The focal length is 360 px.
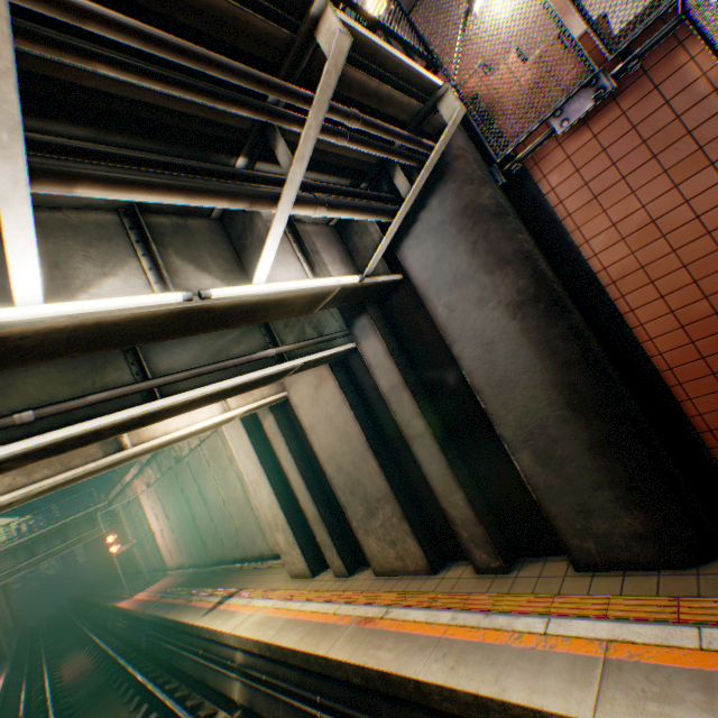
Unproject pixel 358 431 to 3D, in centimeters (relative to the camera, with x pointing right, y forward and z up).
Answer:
(-1, 666, -134)

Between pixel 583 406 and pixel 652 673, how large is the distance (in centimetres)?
237

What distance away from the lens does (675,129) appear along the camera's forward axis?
11.6ft

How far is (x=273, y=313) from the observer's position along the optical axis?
433 centimetres

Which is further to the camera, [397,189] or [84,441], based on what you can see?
[397,189]

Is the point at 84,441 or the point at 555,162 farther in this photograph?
the point at 555,162

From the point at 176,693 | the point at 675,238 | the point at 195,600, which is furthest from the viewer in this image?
the point at 195,600

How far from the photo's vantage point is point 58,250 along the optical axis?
2.87 meters

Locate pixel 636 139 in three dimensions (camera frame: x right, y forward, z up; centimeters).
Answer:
(289, 373, 228)

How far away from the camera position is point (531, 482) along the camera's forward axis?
471 centimetres

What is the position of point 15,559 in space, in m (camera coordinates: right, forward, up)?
(-23.98, 25.03, -13.96)

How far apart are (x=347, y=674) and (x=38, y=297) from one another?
6.16 metres

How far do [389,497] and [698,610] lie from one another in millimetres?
4120

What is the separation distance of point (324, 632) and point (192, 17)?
7979 millimetres

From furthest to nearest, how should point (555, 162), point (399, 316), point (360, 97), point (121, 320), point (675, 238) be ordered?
point (399, 316)
point (555, 162)
point (675, 238)
point (360, 97)
point (121, 320)

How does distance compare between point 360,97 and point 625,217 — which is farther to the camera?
point 625,217

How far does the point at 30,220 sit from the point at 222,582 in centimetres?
1414

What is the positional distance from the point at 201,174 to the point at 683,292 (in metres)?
4.86

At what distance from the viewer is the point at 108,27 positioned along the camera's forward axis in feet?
6.16

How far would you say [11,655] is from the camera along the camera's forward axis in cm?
2091

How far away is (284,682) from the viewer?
21.5ft

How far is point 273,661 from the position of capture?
7125 millimetres

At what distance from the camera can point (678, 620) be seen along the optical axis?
131 inches
